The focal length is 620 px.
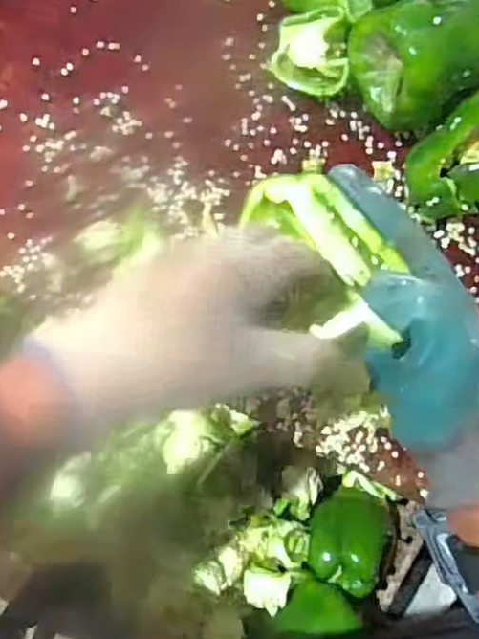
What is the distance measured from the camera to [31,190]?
403mm

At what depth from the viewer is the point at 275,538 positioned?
0.550m

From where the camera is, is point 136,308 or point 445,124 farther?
point 445,124

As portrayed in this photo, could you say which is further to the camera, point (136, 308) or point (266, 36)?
point (266, 36)

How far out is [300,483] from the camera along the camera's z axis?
559mm

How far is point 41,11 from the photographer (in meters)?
0.417

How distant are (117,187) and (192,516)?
280mm

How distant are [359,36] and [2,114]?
0.799ft

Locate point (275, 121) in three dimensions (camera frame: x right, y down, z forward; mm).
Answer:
(24, -137, 444)

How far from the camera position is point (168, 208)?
1.372ft

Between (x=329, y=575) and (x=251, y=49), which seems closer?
(x=251, y=49)

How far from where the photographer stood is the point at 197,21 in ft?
1.444

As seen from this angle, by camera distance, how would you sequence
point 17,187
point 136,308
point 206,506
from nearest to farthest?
point 136,308, point 17,187, point 206,506

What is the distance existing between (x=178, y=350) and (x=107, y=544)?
9.98 inches

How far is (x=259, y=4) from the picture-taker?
45.1 centimetres

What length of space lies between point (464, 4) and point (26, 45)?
0.279 meters

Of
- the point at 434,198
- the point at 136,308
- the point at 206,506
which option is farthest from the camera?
the point at 206,506

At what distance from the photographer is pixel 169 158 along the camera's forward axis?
42.6 centimetres

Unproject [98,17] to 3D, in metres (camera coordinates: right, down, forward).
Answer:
(-0.098, -0.207, 0.426)

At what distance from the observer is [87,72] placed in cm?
42.0

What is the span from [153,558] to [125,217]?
0.893 ft

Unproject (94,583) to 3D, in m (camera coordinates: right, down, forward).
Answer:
(-0.110, 0.200, 0.455)

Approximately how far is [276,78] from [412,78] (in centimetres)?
9.3
